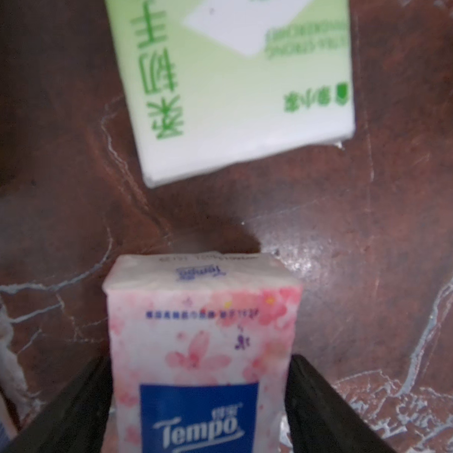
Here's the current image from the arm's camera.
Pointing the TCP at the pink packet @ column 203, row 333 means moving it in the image up.
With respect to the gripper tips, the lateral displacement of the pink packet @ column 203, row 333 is 0.2 centimetres right.
